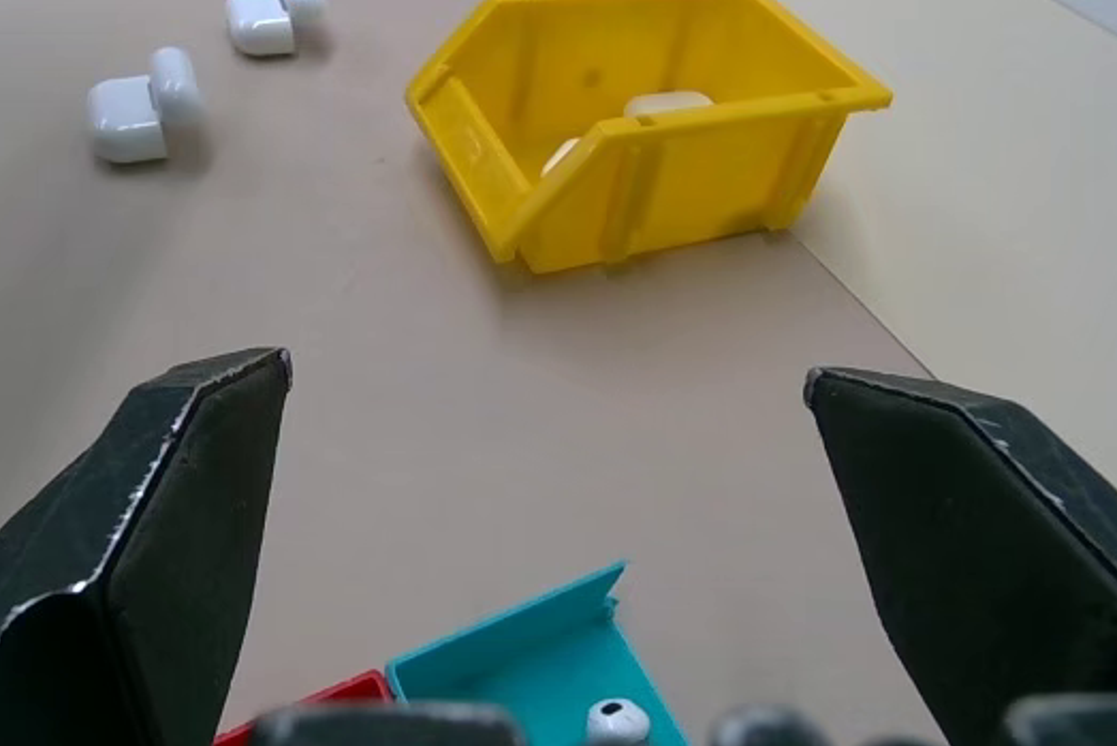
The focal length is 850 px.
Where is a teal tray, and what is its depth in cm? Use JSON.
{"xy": [549, 657], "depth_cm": 22.9}
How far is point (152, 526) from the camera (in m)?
0.06
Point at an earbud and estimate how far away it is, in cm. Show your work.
Location: (131, 112)
Edges: (92, 142), (195, 85)
Size in pixels = sqrt((195 - 92)^2 + (142 - 85)^2) = 118 px
Physical size: about 5.0 cm
Depth = focal length * physical size / size in pixels = 850 * 5.0 / 118 = 36.0 cm
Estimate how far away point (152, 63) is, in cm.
39.0
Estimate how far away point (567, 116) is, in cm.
41.6
